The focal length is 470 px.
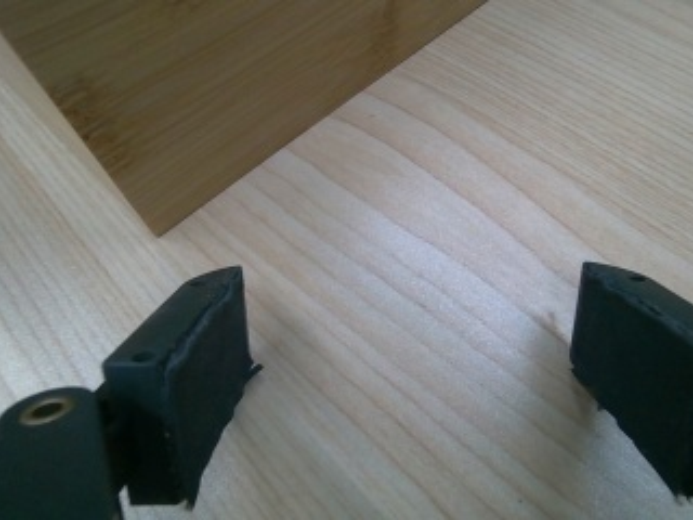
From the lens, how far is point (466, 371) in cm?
10.1

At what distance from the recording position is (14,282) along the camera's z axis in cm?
11.7

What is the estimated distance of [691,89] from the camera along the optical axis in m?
0.138

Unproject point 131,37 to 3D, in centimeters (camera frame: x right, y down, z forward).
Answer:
(-3.8, -3.9, 8.4)

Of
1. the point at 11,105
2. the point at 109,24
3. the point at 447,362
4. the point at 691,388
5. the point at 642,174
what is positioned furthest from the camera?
the point at 11,105

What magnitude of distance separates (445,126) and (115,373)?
0.108m

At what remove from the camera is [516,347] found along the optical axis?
102 mm

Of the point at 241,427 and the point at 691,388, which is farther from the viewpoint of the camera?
the point at 241,427

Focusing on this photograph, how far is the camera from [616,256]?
0.112 meters

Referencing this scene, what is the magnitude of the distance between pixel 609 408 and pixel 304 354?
6.0cm

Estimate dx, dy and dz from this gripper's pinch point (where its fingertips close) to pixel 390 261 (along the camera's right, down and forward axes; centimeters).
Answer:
(-0.4, -0.6, 0.3)

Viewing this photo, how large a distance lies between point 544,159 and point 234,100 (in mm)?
83

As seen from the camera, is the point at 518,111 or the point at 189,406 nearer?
the point at 189,406

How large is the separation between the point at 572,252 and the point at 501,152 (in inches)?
1.37

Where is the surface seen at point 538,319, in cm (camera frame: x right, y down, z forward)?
(4.4, 1.4, 10.5)

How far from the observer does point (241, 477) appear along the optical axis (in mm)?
93

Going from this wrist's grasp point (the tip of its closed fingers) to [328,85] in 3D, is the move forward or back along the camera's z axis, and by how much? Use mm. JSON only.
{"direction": "forward", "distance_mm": 19}

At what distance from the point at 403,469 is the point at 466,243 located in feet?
0.178

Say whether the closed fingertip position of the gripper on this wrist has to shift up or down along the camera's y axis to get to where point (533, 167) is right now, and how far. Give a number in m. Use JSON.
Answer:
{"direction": "up", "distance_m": 0.032}

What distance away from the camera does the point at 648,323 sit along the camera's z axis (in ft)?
0.218

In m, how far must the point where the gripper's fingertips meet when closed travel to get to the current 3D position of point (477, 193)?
0.033

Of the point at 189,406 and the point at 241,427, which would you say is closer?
the point at 189,406

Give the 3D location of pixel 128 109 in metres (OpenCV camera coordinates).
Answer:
(-0.042, -0.029, 0.093)

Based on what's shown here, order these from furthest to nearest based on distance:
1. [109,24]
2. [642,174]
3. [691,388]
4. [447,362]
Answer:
[642,174], [447,362], [109,24], [691,388]

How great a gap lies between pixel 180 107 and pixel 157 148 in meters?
0.010

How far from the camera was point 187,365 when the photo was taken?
2.49 inches

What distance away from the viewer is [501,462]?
91mm
